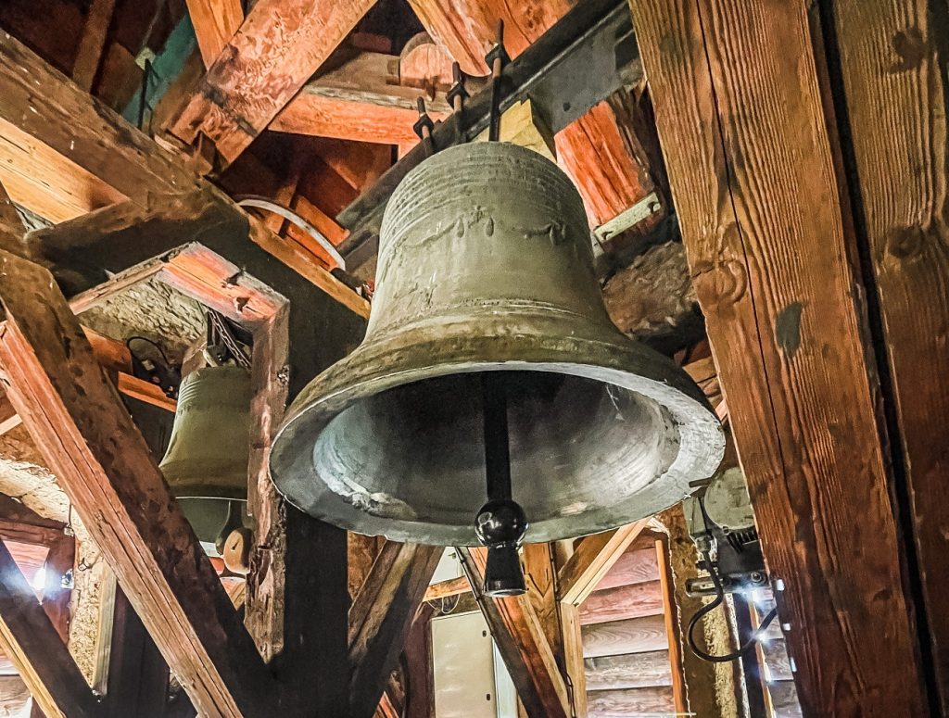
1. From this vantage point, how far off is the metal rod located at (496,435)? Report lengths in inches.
Approximately 103.3 in.
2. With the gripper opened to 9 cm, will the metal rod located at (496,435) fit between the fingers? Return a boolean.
True
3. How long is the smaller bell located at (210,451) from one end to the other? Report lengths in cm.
Maybe 60.0 cm.
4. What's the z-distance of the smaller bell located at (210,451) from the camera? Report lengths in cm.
340.2 cm or so.
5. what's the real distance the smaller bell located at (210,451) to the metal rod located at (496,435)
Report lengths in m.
It comes to 1.165 m.
